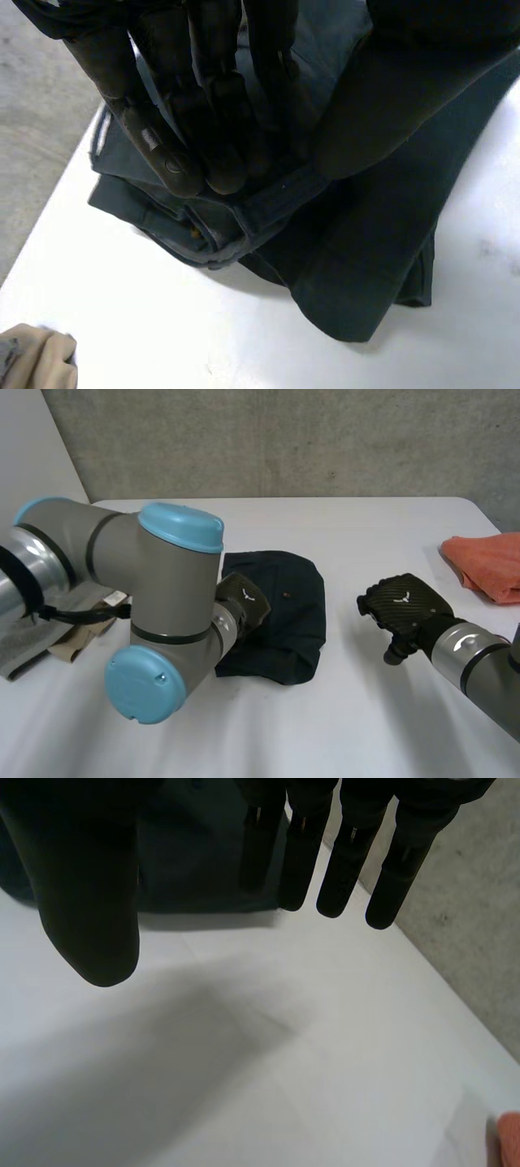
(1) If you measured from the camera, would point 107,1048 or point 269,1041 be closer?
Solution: point 107,1048
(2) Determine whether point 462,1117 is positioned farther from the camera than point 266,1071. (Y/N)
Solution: Y
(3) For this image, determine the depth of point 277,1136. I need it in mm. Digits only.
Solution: 202
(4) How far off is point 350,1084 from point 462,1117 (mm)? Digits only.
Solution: 176
